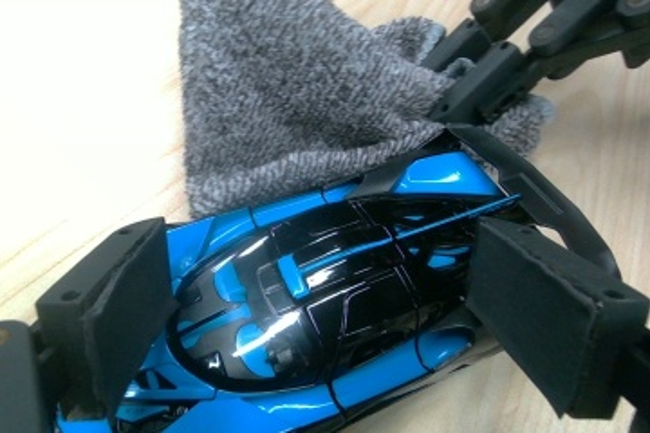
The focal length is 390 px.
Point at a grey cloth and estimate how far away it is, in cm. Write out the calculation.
Location: (311, 94)
Endpoints: (185, 109), (435, 100)
Span in the image = √((435 - 185)² + (109 - 100)²) = 250 px
Physical span ≈ 8.9 cm
Depth = focal length · physical span / span in the image = 390 · 8.9 / 250 = 13.9 cm
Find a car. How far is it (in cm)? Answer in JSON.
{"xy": [322, 323], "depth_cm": 9.1}
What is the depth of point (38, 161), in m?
0.155
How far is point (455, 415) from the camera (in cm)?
11.1
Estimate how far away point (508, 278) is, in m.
0.076
